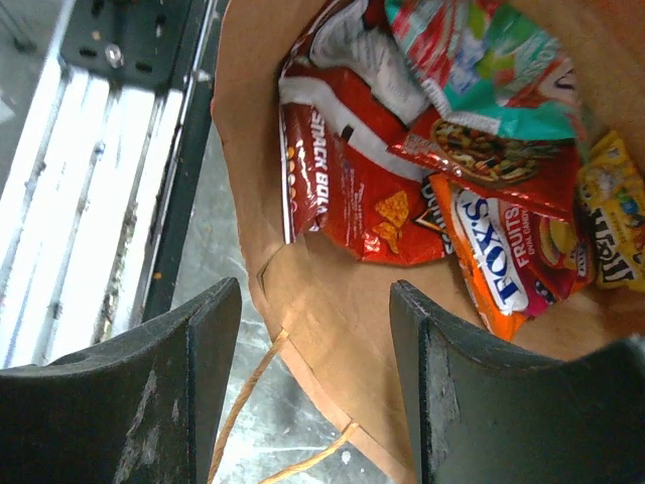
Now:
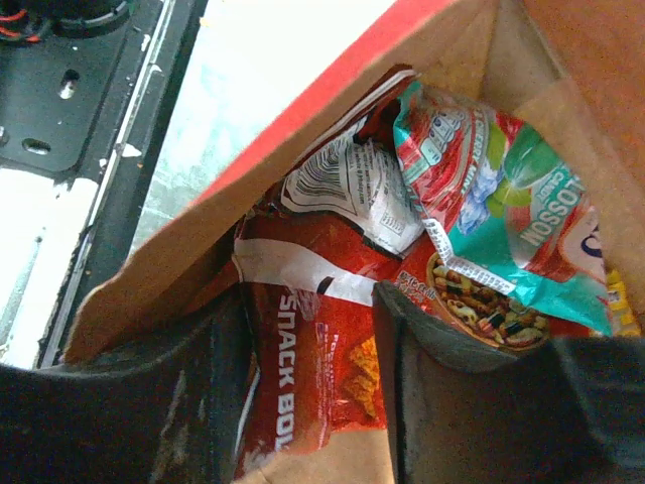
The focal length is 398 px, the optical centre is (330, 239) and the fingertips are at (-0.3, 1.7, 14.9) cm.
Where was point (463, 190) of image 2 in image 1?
[449, 53]
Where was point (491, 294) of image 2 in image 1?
[488, 148]
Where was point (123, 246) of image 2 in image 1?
[204, 141]
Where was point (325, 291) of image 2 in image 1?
[349, 140]
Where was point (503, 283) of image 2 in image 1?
[490, 121]
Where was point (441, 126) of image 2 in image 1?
[426, 6]
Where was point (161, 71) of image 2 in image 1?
[219, 18]
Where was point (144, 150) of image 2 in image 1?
[212, 75]
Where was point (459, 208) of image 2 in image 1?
[448, 68]
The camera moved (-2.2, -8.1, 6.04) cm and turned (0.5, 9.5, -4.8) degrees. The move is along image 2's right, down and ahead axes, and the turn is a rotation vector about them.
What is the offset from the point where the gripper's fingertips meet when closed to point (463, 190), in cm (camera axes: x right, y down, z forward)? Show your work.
In image 1: (449, 53)
Lens distortion: small
Without the rotation = (449, 53) rotated by (-0.5, -9.5, 4.8) degrees = (394, 72)
Parallax in y = 72 − 190 = -118 px
Pixels from centre = 72 − 239 = -167 px
Depth = (focal length × move down − pixels from centre × move ahead) / parallax = (398 × (-8.1) − (-167) × 6.04) / (-118) = (-3223.8 − (-1008.68)) / (-118) = -2215.12 / (-118) = 18.8 cm
Right of the camera = (x − centre x) × depth / focal length = (463 − 330) × 18.8 / 398 = 6.3 cm
Down from the camera = (y − centre y) × depth / focal length = (190 − 239) × 18.8 / 398 = -2.3 cm
Offset = (right, down, depth) − fingertips = (6.3, -2.3, 18.8) − (-0.3, 1.7, 14.9) = (6.6, -4.0, 3.9) cm
Between the fingers? no
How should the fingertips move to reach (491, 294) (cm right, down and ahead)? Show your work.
In image 1: (488, 148)
Lens distortion: small
Without the rotation = (488, 148) rotated by (-0.5, -9.5, 4.8) degrees = (422, 166)
Parallax in y = 166 − 294 = -128 px
Pixels from centre = 166 − 239 = -73 px
Depth = (focal length × move down − pixels from centre × move ahead) / parallax = (398 × (-8.1) − (-73) × 6.04) / (-128) = (-3223.8 − (-440.92)) / (-128) = -2782.88 / (-128) = 21.7 cm
Right of the camera ≈ 8.9 cm
Down from the camera ≈ 3.1 cm
Offset = (right, down, depth) − fingertips = (8.9, 3.1, 21.7) − (-0.3, 1.7, 14.9) = (9.2, 1.4, 6.8) cm
Between the fingers? no
